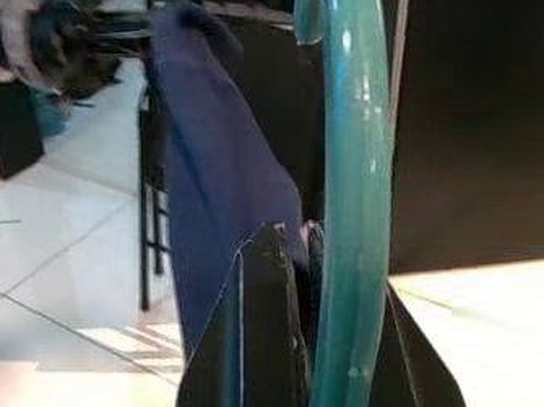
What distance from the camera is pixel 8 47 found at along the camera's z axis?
42.2cm

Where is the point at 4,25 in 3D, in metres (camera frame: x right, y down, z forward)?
(-0.180, -0.120, 0.419)

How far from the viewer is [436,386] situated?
2.97 inches

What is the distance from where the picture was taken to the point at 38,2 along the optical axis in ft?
1.384

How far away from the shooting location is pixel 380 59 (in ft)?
0.211

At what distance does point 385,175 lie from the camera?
0.204 feet

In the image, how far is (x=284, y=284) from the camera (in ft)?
0.277

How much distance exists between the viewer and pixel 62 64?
42.5 centimetres

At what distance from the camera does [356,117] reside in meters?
0.062

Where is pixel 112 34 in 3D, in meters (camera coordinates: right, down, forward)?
(-0.107, -0.114, 0.426)

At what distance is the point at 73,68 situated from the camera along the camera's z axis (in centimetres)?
43.4

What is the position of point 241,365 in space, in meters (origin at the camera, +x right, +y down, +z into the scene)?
(-0.003, 0.018, 0.073)
